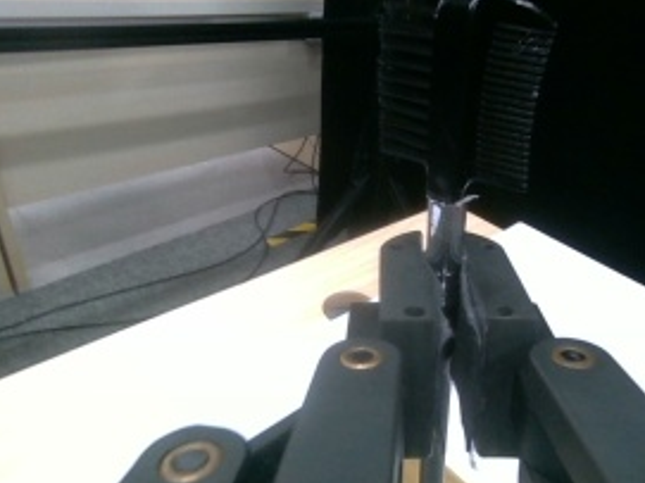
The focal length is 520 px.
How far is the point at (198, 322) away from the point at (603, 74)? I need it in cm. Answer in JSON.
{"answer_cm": 96.2}

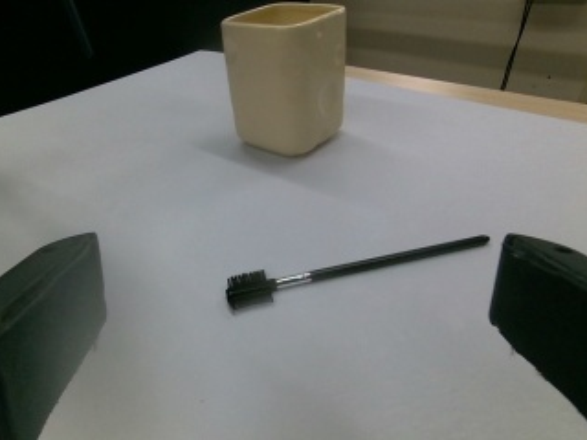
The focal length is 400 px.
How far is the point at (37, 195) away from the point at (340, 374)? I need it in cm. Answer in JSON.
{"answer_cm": 29.8}

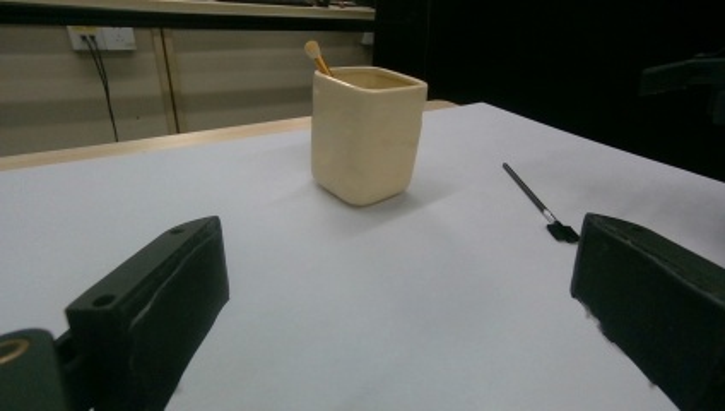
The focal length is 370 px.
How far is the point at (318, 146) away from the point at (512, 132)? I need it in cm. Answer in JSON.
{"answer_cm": 37.8}

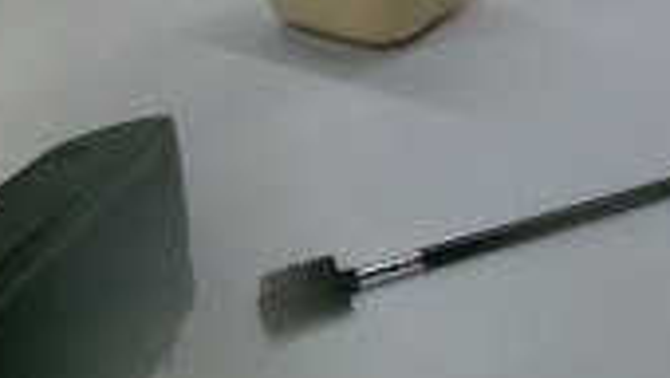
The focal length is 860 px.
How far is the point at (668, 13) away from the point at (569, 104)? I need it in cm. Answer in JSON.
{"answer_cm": 9.6}

